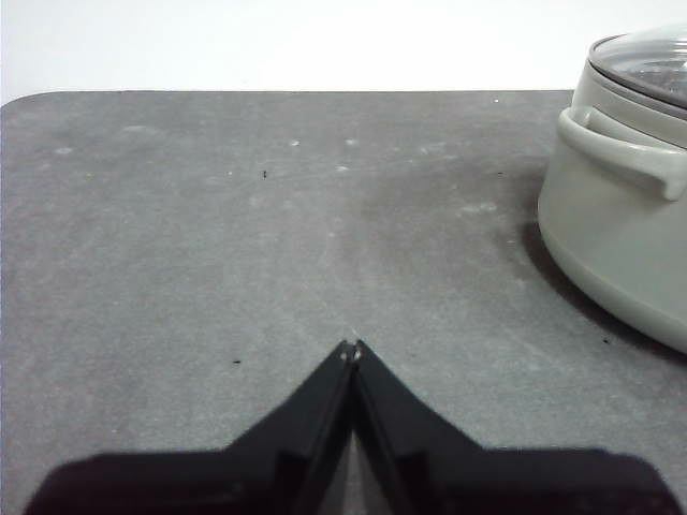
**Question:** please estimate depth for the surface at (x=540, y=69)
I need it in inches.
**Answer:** 29.0 inches

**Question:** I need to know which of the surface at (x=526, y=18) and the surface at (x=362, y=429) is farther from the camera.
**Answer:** The surface at (x=526, y=18)

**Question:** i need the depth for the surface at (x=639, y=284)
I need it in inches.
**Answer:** 10.4 inches

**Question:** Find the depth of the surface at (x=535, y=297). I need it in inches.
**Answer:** 12.9 inches

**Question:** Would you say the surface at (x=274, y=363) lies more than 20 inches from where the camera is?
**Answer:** No

